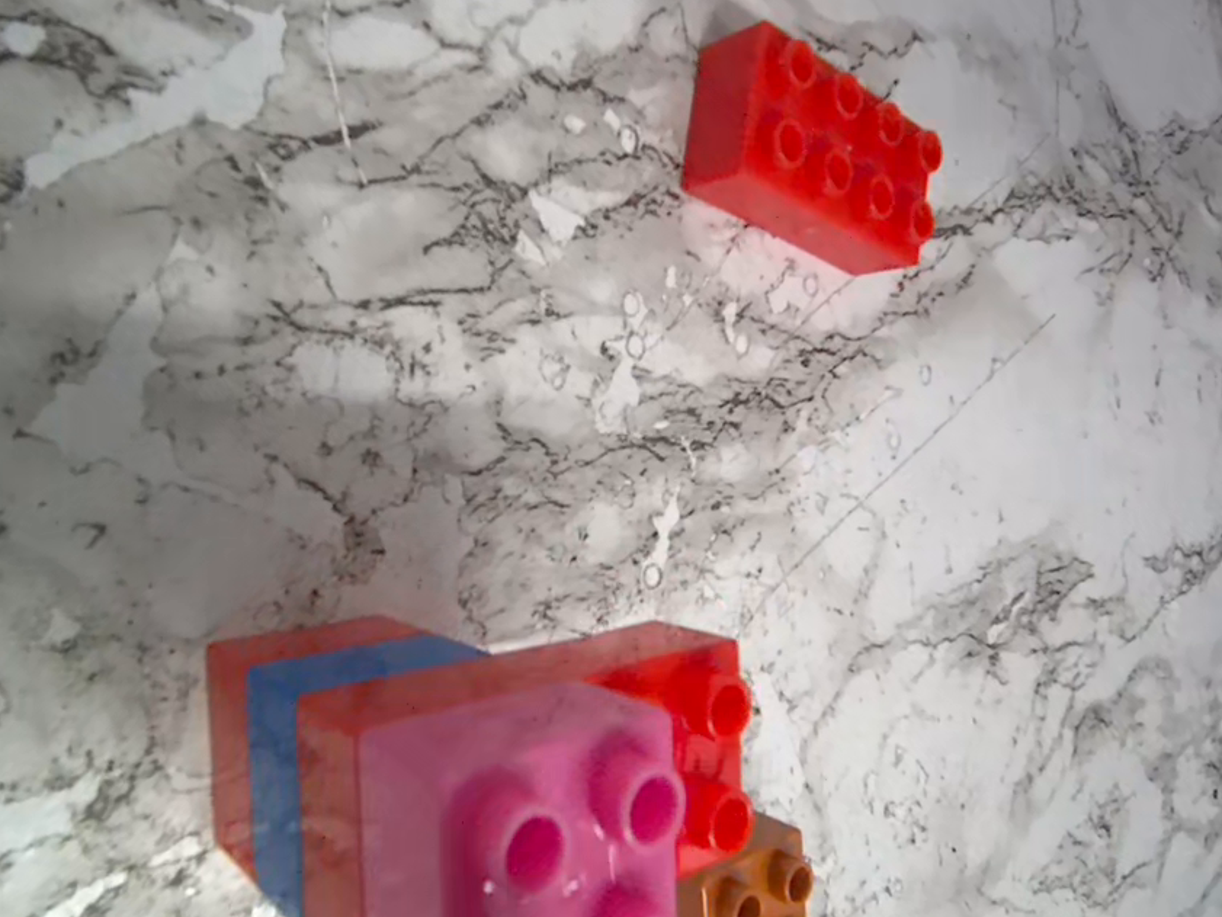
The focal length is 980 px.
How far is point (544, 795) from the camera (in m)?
0.097
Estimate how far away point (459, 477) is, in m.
0.177
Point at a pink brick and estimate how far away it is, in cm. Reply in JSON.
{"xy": [523, 792], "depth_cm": 9.6}
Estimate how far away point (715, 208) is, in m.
0.212
